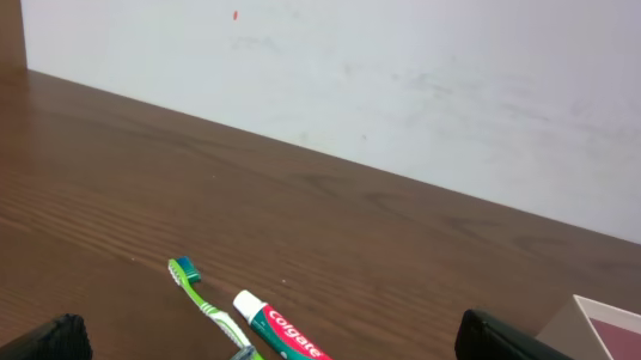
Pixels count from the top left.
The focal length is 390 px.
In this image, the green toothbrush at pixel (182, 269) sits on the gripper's left.
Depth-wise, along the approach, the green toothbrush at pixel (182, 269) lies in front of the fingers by 19.6 cm.
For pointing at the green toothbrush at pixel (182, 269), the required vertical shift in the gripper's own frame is down.
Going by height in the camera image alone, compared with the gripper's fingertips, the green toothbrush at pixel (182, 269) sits higher.
